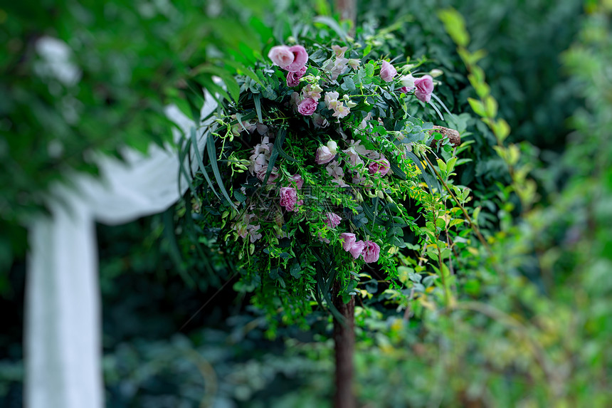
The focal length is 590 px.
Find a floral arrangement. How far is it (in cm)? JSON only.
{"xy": [322, 171], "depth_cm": 127.4}
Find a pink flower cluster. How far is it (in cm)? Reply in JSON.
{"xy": [262, 161], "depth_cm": 125.7}
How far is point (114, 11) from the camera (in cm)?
85.1
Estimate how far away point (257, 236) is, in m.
1.319
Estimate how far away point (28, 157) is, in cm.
83.5
